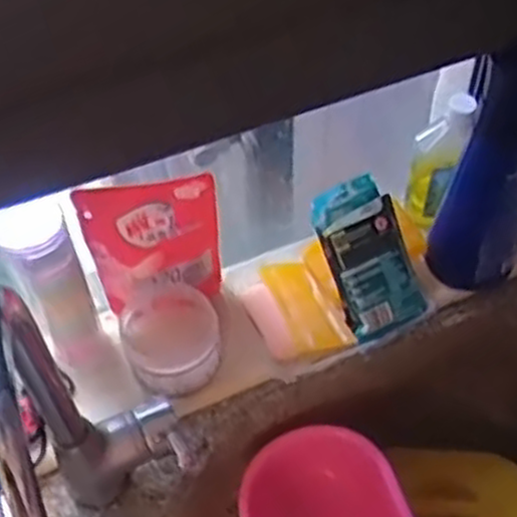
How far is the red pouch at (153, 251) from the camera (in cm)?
69.2
